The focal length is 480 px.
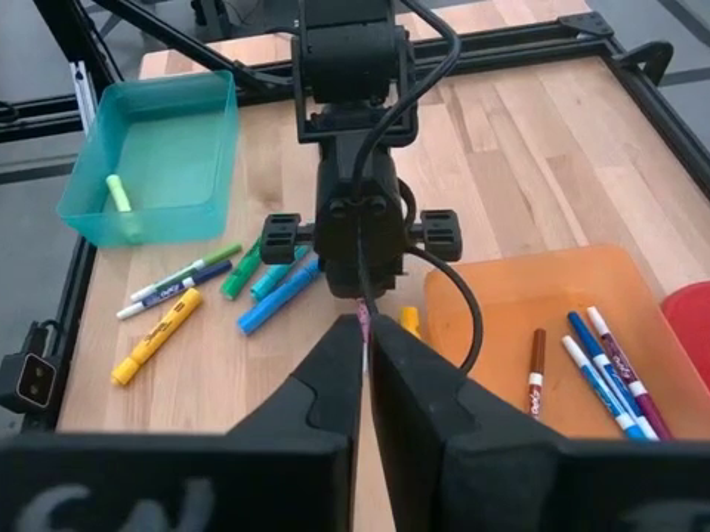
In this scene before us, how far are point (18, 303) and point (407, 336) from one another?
1.866 m

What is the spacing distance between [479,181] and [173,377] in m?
0.415

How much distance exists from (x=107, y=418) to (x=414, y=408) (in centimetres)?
47.3

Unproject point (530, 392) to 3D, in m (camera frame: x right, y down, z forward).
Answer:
(0.154, 0.112, 0.437)

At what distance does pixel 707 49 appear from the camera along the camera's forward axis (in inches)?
81.92

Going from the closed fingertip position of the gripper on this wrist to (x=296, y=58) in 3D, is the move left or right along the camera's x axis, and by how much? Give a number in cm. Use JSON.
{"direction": "left", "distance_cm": 4.3}

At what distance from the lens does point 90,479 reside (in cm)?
3.3

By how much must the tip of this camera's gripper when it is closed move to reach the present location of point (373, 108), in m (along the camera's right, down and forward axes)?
(0.009, -0.128, 0.228)

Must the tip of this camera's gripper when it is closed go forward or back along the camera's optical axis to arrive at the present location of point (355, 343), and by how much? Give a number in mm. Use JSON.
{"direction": "back", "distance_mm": 20}

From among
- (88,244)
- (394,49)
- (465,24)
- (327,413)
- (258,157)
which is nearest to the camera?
(327,413)

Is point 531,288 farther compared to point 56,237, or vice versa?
point 56,237

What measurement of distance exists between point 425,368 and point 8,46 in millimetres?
3376

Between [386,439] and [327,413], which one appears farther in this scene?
[386,439]

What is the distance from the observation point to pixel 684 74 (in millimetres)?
2002

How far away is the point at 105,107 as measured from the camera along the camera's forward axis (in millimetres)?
657

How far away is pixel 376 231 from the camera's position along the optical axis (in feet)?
1.067

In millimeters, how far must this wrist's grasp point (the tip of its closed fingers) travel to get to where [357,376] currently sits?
33

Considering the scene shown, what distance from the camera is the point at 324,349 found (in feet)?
0.282

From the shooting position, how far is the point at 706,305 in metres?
0.461

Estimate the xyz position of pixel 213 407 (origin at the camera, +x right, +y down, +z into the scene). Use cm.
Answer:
(-13.6, 13.5, 45.3)

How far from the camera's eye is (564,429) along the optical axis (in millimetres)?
425

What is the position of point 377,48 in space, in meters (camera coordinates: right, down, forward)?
(0.014, -0.141, 0.313)

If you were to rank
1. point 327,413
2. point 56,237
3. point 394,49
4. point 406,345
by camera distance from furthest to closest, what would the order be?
1. point 56,237
2. point 394,49
3. point 406,345
4. point 327,413

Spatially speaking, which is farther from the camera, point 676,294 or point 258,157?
point 258,157

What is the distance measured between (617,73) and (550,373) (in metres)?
0.467

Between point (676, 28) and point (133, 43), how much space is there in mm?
2531

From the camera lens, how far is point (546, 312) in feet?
1.606
